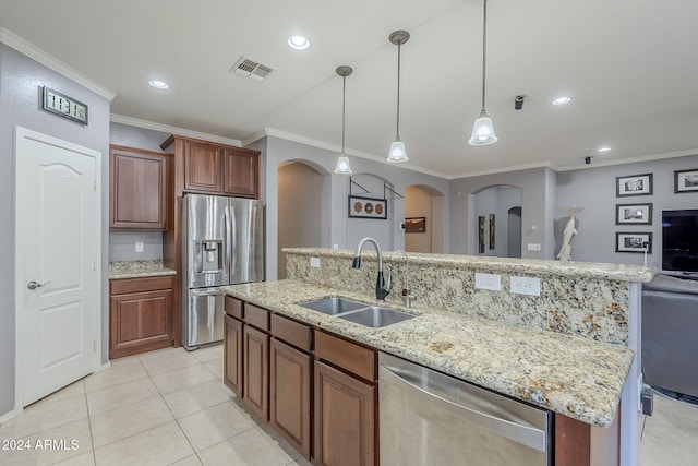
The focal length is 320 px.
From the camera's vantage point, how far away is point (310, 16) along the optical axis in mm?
2082

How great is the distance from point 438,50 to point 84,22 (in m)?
2.46

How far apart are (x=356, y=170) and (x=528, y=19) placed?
3479mm

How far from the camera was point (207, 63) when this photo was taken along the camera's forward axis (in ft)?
8.70

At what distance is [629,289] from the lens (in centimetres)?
131

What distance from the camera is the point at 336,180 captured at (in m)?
5.07

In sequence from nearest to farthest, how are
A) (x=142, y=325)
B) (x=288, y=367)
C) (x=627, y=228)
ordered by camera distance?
(x=288, y=367) < (x=142, y=325) < (x=627, y=228)

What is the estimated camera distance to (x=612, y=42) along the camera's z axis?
229cm

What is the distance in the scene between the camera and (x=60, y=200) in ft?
8.87

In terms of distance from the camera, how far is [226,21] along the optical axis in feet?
7.00

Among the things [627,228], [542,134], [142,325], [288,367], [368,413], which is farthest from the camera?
[627,228]

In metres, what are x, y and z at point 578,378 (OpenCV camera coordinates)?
(0.74, 0.47, 1.04)

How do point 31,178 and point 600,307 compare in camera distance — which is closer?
point 600,307

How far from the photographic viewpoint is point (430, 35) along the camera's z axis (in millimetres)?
2258

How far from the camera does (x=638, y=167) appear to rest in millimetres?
5641

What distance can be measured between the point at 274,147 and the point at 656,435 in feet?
14.8

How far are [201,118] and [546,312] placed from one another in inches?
157

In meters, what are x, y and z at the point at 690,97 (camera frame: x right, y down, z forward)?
(3.43, -1.36, 3.23)

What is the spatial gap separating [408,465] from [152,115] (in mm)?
4210

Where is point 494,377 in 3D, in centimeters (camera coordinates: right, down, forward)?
(47, 47, 105)

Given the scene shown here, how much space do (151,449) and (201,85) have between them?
293 centimetres

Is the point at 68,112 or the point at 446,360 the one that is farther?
the point at 68,112

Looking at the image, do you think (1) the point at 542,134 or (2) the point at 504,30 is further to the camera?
(1) the point at 542,134
